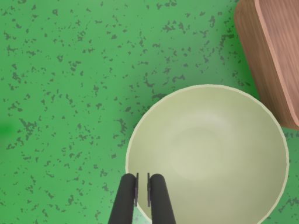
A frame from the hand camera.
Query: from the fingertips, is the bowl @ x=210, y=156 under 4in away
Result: no
